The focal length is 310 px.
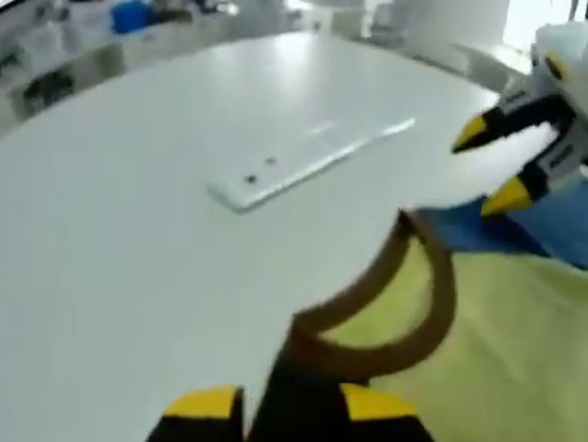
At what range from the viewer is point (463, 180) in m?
0.290

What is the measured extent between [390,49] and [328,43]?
9.250ft

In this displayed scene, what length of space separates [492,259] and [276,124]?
10.50 inches

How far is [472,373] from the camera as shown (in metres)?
0.140

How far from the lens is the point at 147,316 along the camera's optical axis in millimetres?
165

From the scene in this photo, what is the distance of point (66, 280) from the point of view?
179 mm

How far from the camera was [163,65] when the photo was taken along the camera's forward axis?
596 millimetres

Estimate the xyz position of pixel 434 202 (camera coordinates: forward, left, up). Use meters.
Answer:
(0.258, -0.128, 0.020)

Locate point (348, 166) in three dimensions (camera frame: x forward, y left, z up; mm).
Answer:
(289, -52, 53)

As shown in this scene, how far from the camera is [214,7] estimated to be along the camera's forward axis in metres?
1.866

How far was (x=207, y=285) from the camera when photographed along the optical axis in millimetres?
185

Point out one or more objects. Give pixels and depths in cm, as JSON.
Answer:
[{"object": "brown collar", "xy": [390, 297], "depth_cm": 17.8}, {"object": "shirt", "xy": [532, 369], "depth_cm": 13.8}, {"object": "white table", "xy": [74, 252], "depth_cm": 19.8}]

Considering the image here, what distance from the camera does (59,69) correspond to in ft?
9.595

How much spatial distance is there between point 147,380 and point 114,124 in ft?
1.204

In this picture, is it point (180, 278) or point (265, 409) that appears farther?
point (180, 278)

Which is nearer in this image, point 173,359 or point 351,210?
point 173,359

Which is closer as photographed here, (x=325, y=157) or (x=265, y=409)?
(x=265, y=409)

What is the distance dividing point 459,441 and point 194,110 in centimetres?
44.0
